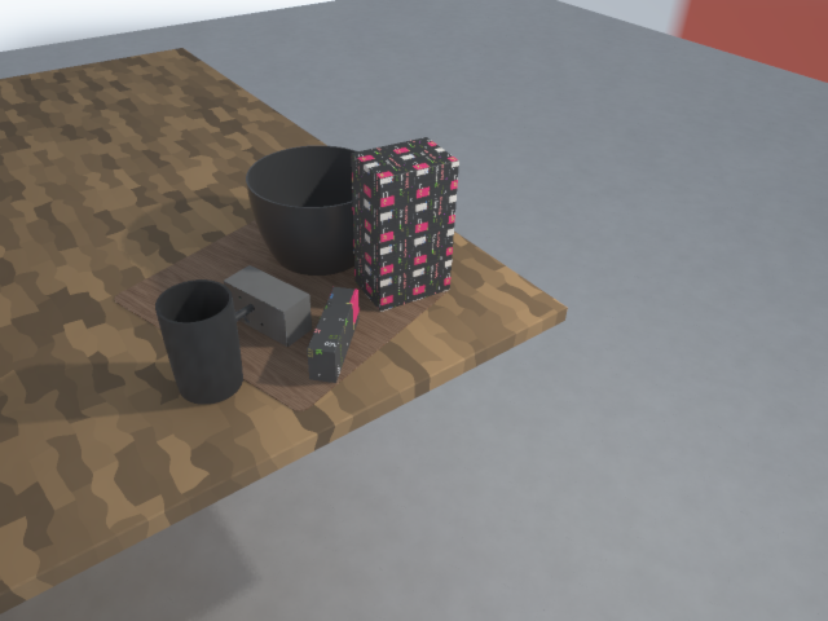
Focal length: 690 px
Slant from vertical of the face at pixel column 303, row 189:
12 degrees
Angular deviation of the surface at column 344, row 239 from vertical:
10 degrees
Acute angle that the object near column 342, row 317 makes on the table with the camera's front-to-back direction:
8 degrees
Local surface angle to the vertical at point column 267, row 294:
89 degrees
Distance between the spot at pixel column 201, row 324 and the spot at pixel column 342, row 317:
19 cm
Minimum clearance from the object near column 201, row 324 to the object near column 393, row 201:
21 cm
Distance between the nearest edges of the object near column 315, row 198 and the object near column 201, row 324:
18 cm
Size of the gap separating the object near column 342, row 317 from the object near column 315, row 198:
8 cm
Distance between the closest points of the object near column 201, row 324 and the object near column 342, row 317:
8 cm
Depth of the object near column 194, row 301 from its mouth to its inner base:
12 cm
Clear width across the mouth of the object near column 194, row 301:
8 cm
